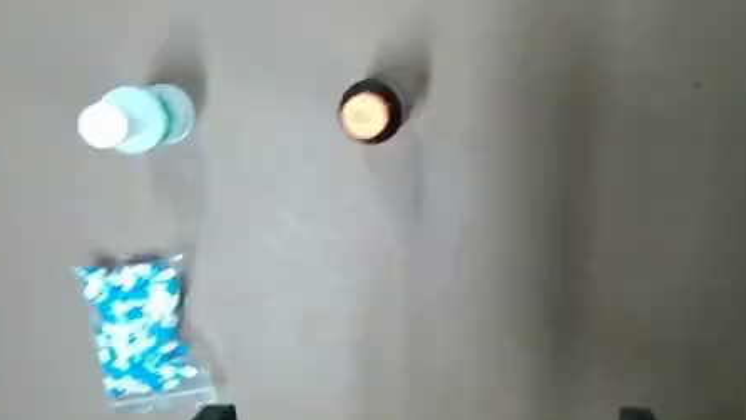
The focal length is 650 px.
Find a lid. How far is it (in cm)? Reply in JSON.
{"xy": [104, 122], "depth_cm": 41.6}
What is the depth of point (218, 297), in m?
0.546
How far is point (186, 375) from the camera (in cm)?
55.6
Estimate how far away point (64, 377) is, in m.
0.558
